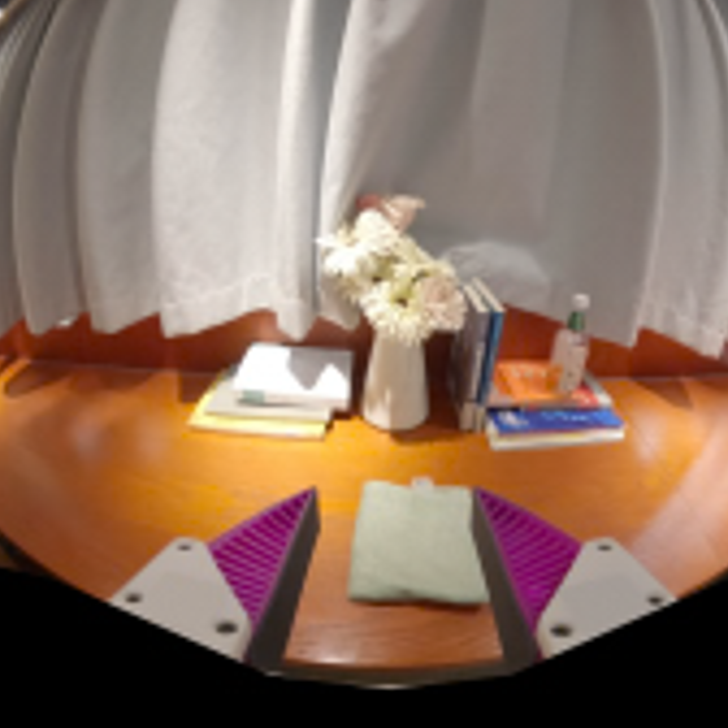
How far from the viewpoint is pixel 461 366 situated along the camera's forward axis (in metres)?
0.698

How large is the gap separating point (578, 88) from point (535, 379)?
2.034ft

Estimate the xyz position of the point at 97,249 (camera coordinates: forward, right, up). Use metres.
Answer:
(0.601, -0.550, 0.223)

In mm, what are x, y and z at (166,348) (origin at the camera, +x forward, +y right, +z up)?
(858, -495, 33)

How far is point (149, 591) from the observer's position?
7.2 centimetres

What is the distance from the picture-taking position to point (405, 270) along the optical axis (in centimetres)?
54.4

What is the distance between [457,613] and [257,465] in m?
0.399

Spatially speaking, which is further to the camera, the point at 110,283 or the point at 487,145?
the point at 110,283

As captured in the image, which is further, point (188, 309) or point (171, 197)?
point (188, 309)

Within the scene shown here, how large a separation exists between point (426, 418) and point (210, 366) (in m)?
0.524

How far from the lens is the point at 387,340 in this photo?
0.642 m

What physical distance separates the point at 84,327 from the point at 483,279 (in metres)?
1.044

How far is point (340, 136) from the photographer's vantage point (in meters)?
0.480

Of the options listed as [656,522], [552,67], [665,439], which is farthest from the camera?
[665,439]

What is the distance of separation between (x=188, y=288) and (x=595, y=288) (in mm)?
778

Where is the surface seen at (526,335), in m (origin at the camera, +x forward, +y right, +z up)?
(0.783, 0.358, 0.060)

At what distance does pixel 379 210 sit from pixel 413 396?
331 millimetres

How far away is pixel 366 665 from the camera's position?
1.075 ft

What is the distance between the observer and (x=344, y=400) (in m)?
0.698

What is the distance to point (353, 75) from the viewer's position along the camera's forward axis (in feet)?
1.396

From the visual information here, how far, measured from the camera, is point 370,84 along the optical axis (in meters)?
0.436

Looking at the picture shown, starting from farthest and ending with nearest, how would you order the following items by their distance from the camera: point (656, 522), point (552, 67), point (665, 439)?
1. point (665, 439)
2. point (552, 67)
3. point (656, 522)

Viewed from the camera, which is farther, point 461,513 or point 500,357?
point 500,357
